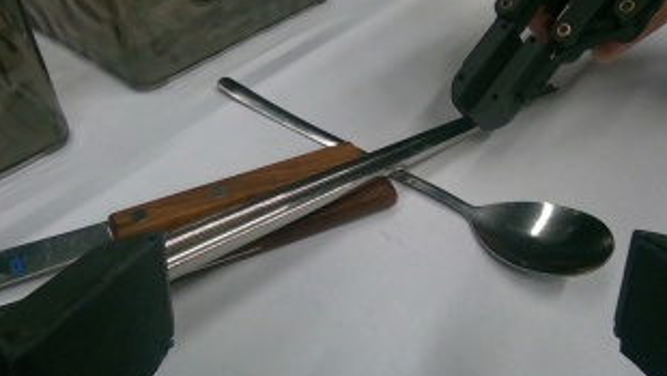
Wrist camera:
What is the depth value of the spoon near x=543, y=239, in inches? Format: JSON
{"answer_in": 6.7}
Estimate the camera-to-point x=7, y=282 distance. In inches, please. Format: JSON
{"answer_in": 5.8}
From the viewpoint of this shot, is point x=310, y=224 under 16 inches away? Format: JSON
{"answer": true}
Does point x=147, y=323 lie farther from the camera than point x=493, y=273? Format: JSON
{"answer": false}
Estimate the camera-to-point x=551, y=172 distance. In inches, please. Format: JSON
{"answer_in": 8.4}
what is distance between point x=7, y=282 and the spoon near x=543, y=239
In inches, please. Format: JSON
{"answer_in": 7.1}
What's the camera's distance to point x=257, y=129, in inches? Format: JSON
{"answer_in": 8.4}
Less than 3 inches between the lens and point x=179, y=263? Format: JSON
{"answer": false}
